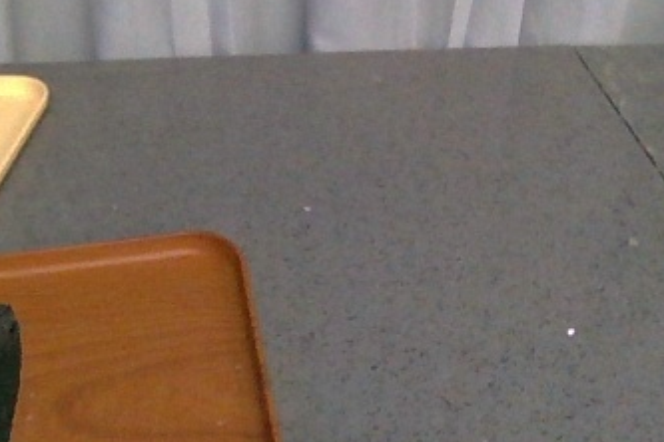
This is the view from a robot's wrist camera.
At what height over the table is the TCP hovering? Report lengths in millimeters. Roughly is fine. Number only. 241
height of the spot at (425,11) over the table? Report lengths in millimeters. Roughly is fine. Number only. 43
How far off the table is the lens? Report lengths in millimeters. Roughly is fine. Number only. 316
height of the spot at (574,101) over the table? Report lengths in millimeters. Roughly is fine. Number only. 0
